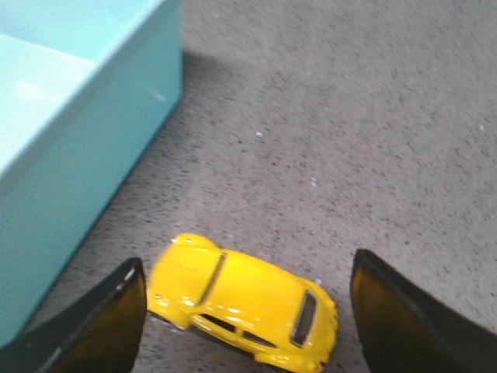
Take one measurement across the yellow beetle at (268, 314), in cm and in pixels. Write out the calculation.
Physical size ~ 10.1 cm
Endpoints: (154, 266), (335, 342)
Size in pixels = sqrt((335 - 154)**2 + (342 - 266)**2) = 196 px
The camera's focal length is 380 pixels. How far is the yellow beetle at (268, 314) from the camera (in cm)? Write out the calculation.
Depth = focal length * physical size / size in pixels = 380 * 10.1 / 196 = 19.6 cm
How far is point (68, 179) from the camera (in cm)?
18.9
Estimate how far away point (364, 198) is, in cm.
26.2
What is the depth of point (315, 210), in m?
0.254
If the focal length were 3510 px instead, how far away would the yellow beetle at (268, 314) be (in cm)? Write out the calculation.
Depth = focal length * physical size / size in pixels = 3510 * 10.1 / 196 = 180.9 cm
